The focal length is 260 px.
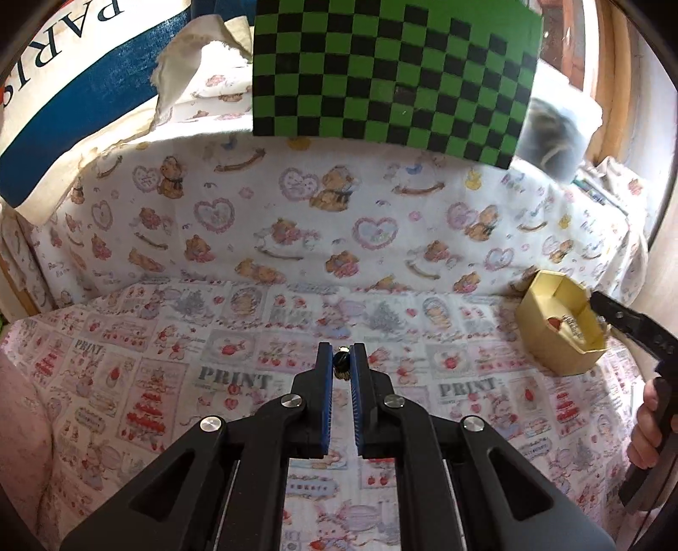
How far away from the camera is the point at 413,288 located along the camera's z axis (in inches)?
9.87

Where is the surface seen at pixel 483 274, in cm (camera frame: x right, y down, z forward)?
(15.0, -0.8, 23.8)

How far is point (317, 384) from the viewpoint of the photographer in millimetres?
83

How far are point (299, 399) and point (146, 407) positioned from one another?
5.84 inches

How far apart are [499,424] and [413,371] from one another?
0.08m

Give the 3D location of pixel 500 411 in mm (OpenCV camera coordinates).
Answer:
(127, 100, 155)

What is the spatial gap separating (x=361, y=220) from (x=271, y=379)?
0.445 ft

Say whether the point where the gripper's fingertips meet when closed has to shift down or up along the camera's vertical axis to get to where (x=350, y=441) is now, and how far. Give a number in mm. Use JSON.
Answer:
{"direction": "down", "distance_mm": 63}

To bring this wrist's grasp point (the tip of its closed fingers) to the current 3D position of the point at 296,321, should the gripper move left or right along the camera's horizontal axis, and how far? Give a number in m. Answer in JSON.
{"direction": "left", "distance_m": 0.033}

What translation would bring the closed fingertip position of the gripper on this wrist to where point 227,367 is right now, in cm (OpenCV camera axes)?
(-7.8, 2.5, 3.7)

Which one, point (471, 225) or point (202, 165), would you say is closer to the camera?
point (202, 165)

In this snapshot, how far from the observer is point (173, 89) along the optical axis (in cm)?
11.8

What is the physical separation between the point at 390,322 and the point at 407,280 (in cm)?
5.0

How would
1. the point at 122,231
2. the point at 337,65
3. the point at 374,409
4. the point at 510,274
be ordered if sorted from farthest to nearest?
the point at 510,274
the point at 122,231
the point at 337,65
the point at 374,409

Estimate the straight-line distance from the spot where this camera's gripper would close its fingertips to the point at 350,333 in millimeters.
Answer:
76

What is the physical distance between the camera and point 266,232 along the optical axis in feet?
0.66

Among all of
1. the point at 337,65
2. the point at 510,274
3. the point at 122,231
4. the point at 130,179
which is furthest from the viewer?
the point at 510,274

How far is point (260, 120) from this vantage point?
125 millimetres

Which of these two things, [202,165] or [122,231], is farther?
[122,231]

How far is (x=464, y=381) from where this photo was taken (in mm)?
178

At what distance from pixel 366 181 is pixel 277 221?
0.07 metres

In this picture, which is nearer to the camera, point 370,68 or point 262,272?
point 370,68

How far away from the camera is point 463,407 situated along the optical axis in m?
0.16

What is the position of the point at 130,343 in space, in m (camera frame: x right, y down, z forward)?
(-0.181, 0.053, 0.171)

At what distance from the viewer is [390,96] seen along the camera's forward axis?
11.6 cm

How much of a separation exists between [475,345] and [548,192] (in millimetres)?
160

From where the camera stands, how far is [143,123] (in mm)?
140
